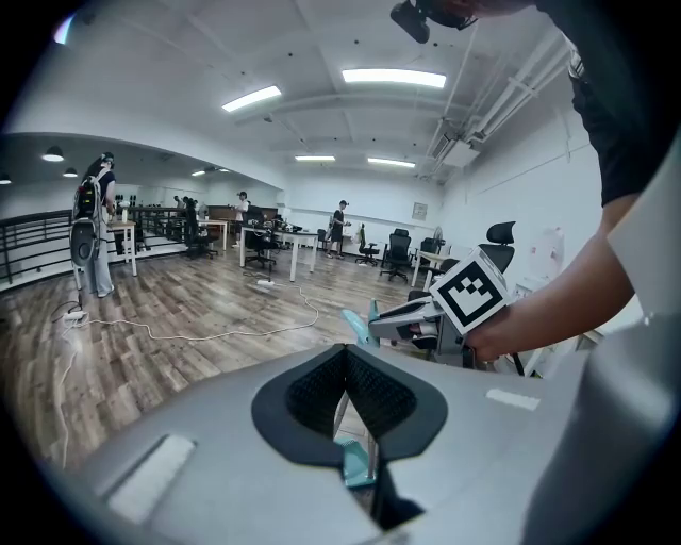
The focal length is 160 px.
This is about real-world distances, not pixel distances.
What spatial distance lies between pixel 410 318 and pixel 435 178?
5.857m

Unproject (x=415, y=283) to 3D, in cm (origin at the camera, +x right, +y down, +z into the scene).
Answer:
(163.9, 27.5, 340.6)

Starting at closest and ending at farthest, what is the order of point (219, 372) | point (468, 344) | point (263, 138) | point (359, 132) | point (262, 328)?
point (468, 344), point (219, 372), point (262, 328), point (359, 132), point (263, 138)

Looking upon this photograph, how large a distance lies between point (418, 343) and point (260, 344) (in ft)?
3.988

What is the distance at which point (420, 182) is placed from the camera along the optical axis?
4527 mm

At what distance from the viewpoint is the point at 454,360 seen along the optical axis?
167mm

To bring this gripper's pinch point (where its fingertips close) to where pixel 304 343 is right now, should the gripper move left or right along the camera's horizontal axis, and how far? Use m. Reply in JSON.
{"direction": "left", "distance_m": 0.303}

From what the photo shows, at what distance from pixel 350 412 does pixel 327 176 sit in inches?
233.89

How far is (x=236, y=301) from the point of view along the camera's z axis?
1532 mm

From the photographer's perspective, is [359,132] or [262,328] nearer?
[262,328]

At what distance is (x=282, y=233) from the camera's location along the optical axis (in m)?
2.238

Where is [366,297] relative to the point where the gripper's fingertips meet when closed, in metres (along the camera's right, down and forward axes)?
(0.346, 0.327, 2.187)

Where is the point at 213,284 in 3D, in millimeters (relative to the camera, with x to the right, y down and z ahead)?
(-1662, 173, 1747)

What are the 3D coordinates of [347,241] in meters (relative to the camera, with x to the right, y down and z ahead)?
(0.178, -1.037, 5.411)

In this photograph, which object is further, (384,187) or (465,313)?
(384,187)

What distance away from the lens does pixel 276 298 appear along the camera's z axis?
1799 millimetres

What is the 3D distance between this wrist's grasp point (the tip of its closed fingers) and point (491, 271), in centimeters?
15.2

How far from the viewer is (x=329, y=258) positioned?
463.0 cm

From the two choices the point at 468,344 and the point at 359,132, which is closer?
the point at 468,344

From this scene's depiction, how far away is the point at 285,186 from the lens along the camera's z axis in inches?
211.91

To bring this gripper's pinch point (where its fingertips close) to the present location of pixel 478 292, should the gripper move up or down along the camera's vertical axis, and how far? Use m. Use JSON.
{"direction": "up", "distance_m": 0.032}

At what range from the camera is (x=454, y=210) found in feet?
11.545

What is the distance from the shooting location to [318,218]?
5461mm

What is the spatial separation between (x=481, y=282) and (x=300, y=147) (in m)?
5.577

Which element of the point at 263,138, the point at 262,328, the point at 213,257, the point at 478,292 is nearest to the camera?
the point at 478,292

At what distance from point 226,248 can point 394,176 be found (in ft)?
17.883

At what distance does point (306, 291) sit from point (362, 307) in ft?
2.543
